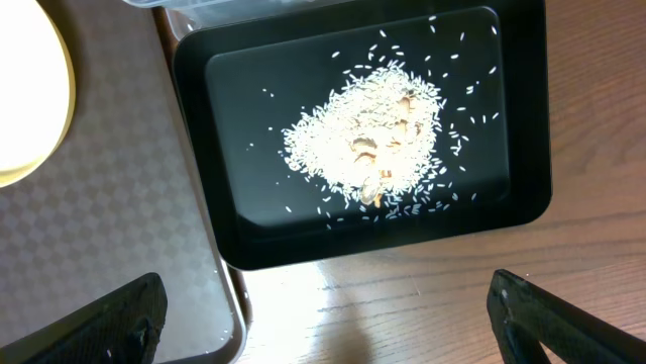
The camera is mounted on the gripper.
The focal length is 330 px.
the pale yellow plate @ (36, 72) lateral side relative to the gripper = left
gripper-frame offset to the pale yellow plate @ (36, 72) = 24 centimetres to the left; 4 centimetres up; 21 centimetres forward
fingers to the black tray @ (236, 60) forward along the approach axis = 22 centimetres
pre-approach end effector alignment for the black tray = 7 centimetres to the left; 5 centimetres up
